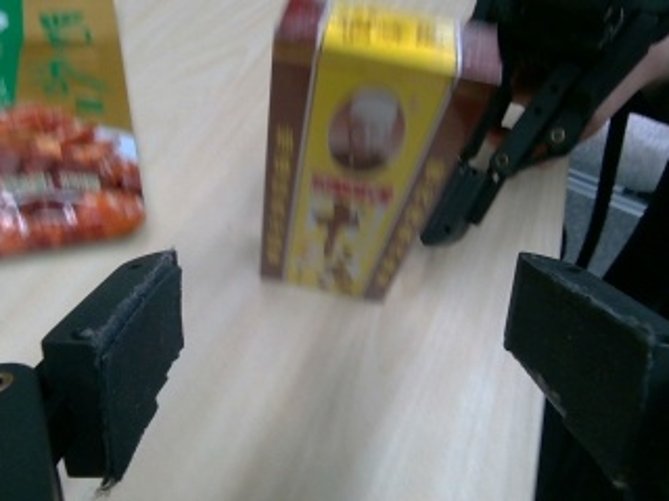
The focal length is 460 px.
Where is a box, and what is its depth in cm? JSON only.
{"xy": [383, 78], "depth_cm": 12.5}
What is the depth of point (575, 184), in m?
1.22
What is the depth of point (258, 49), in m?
0.33
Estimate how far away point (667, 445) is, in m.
0.07
